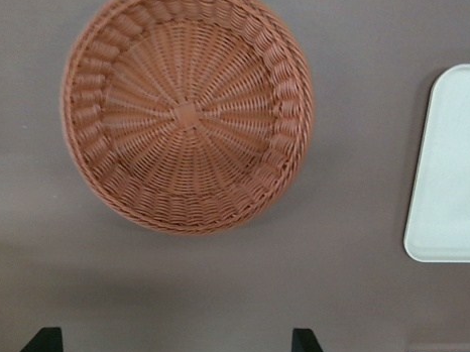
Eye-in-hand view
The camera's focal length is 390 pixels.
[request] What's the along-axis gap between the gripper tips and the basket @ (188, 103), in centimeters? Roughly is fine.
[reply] 36
